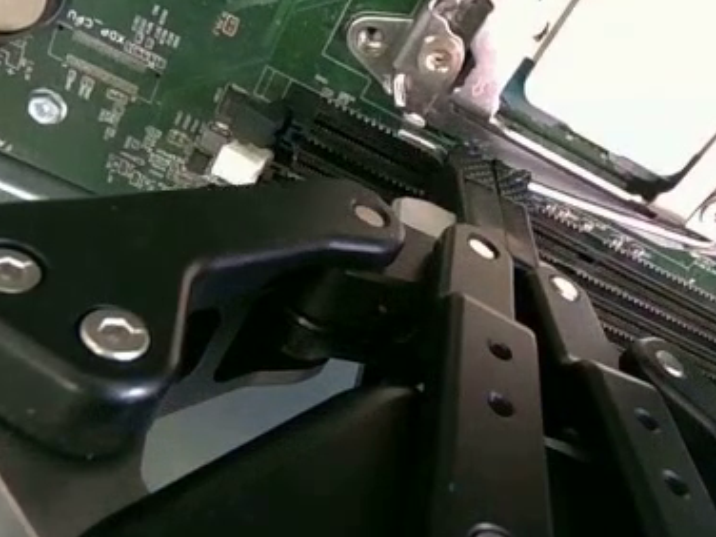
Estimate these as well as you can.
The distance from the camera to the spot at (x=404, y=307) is 112 mm.
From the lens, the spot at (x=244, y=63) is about 151 mm away.
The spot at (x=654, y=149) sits 145 mm from the camera.
